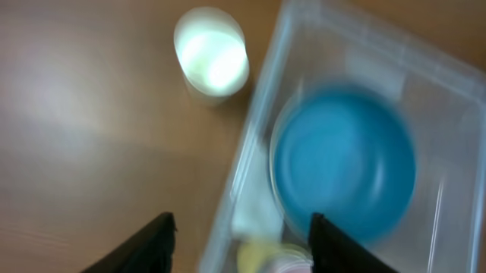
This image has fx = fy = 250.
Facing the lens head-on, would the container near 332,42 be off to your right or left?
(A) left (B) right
(A)
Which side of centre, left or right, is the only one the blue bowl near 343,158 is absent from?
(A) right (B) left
(B)
